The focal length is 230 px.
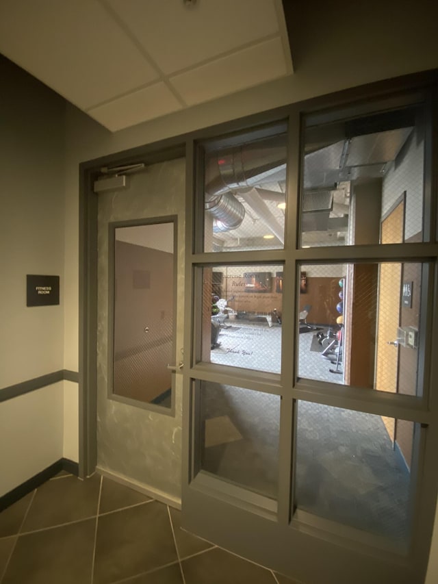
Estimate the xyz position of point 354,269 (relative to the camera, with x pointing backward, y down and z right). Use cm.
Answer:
(-137, -13, 81)

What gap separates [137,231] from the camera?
196cm

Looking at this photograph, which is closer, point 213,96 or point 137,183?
point 213,96

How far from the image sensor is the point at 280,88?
1.33m

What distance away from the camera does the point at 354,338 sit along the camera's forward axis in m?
1.67

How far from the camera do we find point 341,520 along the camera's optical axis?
4.57 ft

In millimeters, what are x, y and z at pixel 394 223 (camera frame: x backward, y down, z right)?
(-1573, -470, 1207)

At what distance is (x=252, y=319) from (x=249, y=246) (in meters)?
0.50

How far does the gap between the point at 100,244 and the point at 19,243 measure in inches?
21.9

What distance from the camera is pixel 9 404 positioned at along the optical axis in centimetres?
174

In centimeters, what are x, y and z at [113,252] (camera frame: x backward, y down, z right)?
(-201, -35, -92)

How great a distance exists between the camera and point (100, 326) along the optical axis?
2062 mm

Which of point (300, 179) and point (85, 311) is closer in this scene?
point (300, 179)

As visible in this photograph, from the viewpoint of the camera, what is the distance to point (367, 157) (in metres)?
1.57

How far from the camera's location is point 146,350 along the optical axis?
1945mm

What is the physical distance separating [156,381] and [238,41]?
7.19ft

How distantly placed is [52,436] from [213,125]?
2813 mm

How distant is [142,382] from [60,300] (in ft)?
3.39

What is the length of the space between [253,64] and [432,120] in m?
0.95

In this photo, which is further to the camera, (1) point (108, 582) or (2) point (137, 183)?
(2) point (137, 183)

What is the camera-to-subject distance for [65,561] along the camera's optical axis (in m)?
1.38
